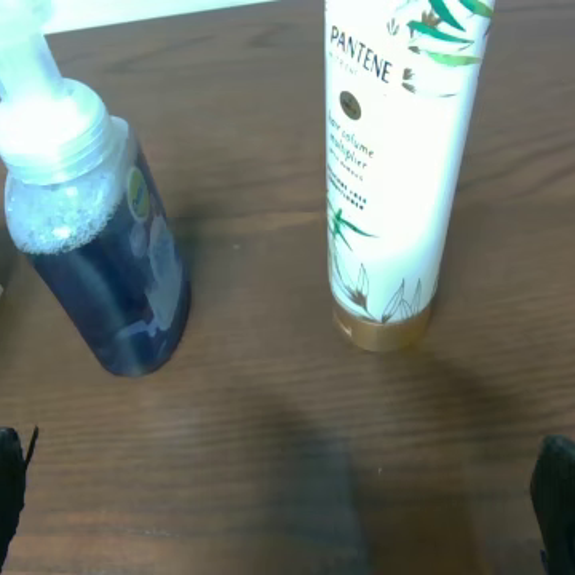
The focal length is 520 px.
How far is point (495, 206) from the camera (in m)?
0.305
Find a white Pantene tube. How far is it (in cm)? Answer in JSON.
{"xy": [406, 45], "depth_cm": 13.7}
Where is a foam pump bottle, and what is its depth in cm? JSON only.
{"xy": [83, 208], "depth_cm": 18.9}
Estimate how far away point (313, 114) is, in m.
0.390
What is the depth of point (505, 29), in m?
0.442
